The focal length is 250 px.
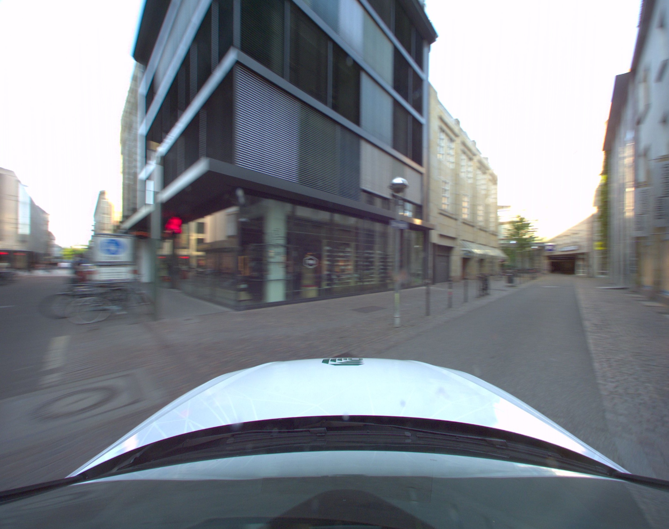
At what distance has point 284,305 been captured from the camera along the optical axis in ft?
28.0

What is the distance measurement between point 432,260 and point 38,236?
333 ft

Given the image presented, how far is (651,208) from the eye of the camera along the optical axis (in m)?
8.52

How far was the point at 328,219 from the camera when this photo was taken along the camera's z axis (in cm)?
1097

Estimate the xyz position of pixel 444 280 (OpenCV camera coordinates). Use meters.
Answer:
(9.05, 1.47, 21.60)

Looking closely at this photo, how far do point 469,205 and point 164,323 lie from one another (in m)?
26.6

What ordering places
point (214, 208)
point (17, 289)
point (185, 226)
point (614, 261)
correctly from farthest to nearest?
point (614, 261) → point (17, 289) → point (185, 226) → point (214, 208)

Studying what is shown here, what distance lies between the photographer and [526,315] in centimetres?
739

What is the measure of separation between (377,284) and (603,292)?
39.2 ft

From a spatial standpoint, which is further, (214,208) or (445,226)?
(445,226)

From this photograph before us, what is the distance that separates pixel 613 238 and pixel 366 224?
25478 millimetres

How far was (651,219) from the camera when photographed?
8.53 m

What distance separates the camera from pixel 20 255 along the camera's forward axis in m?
48.4

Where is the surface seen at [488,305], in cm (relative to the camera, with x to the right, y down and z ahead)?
(548, 156, 921)

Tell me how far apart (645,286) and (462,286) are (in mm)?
8489

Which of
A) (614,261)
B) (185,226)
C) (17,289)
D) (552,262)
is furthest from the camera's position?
(552,262)

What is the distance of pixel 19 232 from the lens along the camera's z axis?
45127 mm

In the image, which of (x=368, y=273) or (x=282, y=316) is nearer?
(x=282, y=316)

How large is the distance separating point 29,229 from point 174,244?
227 ft

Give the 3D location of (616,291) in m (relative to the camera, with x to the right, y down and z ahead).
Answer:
(15.01, 1.52, 13.56)

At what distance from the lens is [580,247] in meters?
34.1

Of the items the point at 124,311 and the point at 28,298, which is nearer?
the point at 124,311

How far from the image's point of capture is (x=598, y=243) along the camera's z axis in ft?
87.7
